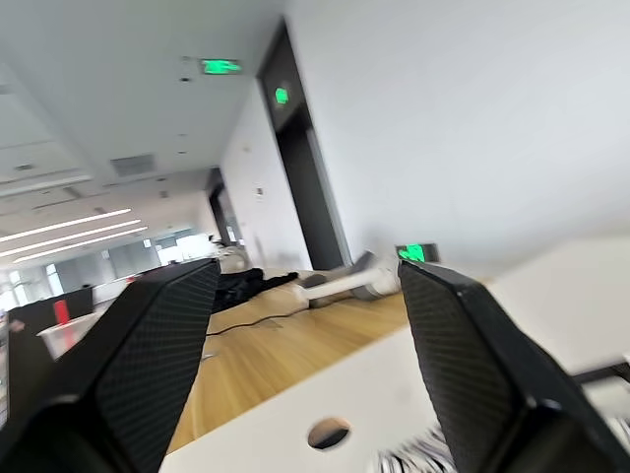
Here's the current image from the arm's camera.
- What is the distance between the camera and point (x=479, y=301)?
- The range from the camera to point (x=479, y=301) is 0.064 m.
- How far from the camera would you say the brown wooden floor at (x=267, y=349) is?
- The range from the camera to the brown wooden floor at (x=267, y=349) is 0.613 m.
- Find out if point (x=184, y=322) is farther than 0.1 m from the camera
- No.
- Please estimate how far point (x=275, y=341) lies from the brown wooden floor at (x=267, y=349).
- The Euclidean distance from point (x=275, y=341) to the brown wooden floor at (x=267, y=349) measures 0.038 m.
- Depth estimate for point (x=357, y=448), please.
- From the look of it, point (x=357, y=448) is 0.291 m from the camera.
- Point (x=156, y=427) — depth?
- The depth of point (x=156, y=427) is 0.065 m.
